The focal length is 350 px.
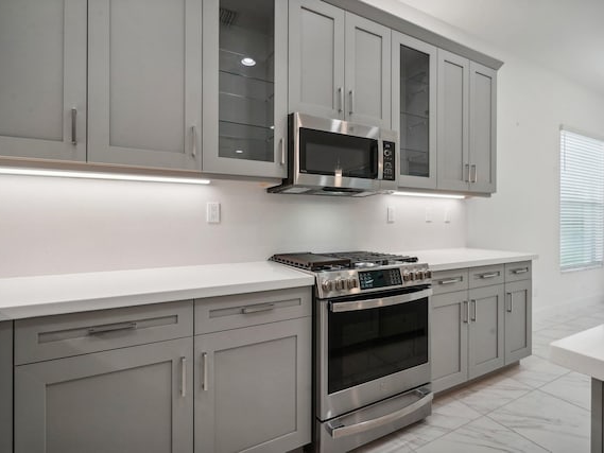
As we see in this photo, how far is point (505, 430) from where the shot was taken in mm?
1989

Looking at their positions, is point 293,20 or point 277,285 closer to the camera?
point 277,285

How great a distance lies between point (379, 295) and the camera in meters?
1.90

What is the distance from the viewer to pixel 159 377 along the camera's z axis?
1441 millimetres

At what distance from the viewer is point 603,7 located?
115 inches

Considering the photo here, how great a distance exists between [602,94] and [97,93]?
20.7 feet

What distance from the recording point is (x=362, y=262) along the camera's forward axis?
6.68 feet

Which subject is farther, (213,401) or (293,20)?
(293,20)

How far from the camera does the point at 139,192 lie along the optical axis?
77.6 inches

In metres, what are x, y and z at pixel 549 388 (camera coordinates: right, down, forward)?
(1.80, 1.18, 2.47)

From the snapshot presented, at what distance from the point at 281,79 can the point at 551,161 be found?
3.83 metres

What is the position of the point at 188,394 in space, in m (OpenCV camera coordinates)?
(-0.48, 0.70, 1.48)

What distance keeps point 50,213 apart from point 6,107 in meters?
0.55

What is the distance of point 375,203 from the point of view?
2.79 metres

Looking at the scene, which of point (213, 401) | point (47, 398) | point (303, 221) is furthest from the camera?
point (303, 221)

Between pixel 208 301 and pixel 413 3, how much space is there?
2.95 meters

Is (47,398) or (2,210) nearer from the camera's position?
(47,398)

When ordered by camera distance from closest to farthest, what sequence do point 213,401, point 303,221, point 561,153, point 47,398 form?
point 47,398
point 213,401
point 303,221
point 561,153

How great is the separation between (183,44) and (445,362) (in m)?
2.42

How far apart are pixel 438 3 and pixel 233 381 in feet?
10.6

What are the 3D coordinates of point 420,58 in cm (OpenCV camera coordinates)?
(88, -124, 253)

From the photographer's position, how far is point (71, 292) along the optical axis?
1.39 m

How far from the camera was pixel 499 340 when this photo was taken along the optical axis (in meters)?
2.58
